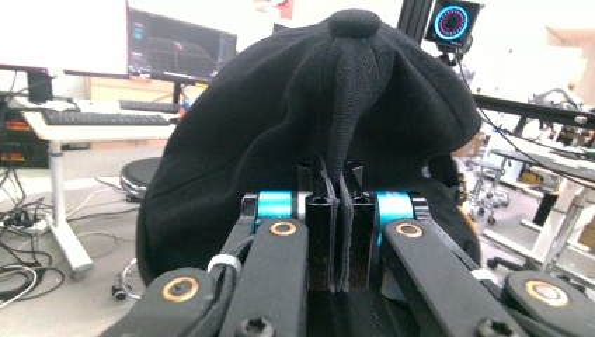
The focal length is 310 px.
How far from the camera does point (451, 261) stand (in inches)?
2.45

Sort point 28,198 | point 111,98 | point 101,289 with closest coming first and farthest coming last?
point 101,289, point 28,198, point 111,98

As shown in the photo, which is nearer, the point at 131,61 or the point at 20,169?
the point at 131,61

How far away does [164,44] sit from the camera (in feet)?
4.982

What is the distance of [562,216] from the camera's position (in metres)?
1.985

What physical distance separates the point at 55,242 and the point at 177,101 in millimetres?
915

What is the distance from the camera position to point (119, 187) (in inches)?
81.07

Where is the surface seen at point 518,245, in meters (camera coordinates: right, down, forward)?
(1.743, 0.606, 2.384)

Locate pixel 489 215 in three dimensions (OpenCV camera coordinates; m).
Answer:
(1.792, 0.443, 2.836)

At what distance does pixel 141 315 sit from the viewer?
50 mm

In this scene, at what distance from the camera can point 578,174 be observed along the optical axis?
1378mm

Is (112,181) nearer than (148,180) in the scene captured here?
No

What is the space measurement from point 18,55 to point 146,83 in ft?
3.324

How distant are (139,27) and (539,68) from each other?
4.331 meters

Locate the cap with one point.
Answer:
[330, 106]

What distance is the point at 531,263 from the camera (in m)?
2.055

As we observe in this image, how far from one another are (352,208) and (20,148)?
272.3 centimetres

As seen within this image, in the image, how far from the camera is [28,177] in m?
1.978
